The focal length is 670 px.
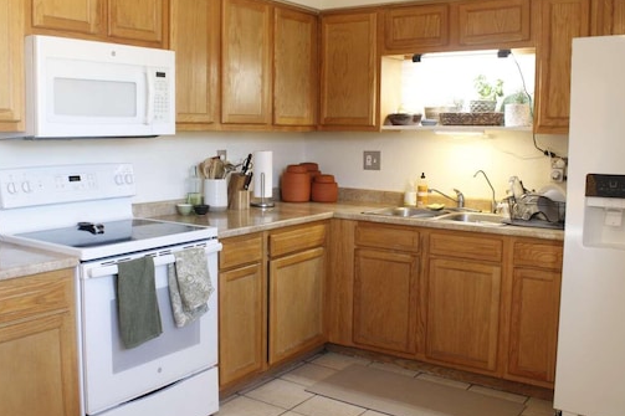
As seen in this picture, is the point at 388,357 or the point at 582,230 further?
the point at 388,357

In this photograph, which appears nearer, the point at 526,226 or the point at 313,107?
the point at 526,226

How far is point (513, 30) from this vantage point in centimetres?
372

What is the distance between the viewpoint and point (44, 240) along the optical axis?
2753 mm

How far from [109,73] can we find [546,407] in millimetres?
2686

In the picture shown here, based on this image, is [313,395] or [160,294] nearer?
[160,294]

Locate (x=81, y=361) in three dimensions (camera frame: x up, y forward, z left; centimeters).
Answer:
(-59, 256, 89)

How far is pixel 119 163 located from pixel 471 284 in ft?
6.43

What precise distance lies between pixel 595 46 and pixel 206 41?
189cm

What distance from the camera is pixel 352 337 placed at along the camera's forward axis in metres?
4.07

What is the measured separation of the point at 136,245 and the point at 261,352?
112 cm

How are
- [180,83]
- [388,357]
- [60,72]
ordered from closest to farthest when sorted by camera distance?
[60,72] < [180,83] < [388,357]

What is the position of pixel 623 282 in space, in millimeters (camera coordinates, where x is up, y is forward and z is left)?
(-329, 3037, -1370)

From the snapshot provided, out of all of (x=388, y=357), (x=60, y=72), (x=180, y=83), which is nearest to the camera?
(x=60, y=72)

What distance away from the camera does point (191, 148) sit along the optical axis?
154 inches

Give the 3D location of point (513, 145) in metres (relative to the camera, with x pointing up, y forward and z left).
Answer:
(0.37, 4.01, -1.18)

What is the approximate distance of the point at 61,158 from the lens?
3.18 m

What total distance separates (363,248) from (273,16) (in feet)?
4.89

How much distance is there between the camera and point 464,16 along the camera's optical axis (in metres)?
3.88

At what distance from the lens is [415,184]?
4405 millimetres

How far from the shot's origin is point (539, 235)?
3.40m

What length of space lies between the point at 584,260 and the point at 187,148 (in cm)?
219

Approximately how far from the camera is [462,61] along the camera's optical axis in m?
4.18
